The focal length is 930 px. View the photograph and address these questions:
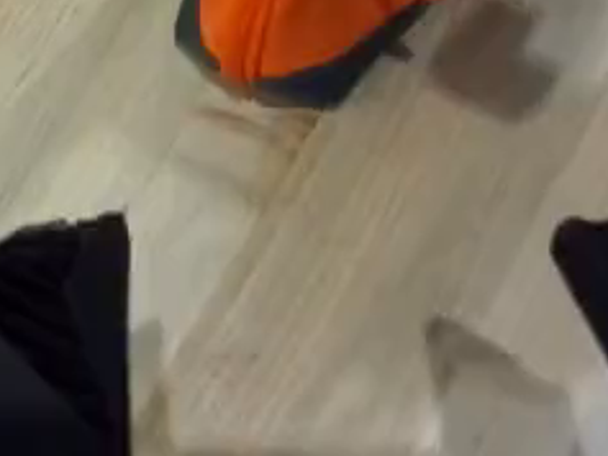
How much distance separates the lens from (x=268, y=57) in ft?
1.132

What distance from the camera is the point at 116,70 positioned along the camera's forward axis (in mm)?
389

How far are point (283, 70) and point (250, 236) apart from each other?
0.221 ft

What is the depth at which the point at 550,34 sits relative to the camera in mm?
402

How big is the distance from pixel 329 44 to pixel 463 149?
7.2cm

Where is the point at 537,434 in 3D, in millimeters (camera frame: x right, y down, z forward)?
(80, 73, 358)

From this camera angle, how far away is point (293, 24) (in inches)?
13.27

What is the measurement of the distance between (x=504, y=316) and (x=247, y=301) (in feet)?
0.310

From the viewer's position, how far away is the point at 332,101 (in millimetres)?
384

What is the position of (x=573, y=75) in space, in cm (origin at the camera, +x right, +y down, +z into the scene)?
(10.6, -6.2, 39.7)

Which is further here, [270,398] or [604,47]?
[604,47]

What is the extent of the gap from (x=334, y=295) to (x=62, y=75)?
5.77 inches

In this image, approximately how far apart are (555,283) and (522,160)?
0.049 m

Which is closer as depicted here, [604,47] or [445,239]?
[445,239]

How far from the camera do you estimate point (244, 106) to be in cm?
38.7

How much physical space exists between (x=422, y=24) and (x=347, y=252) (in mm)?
104

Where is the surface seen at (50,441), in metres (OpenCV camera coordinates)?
(-0.033, 0.028, 0.122)

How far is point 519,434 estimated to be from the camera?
35.8cm

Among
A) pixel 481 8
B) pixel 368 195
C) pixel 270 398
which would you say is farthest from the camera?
pixel 481 8

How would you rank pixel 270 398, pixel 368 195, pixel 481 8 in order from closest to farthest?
pixel 270 398
pixel 368 195
pixel 481 8

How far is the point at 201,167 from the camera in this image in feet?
1.244

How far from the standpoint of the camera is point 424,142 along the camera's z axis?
0.386 metres
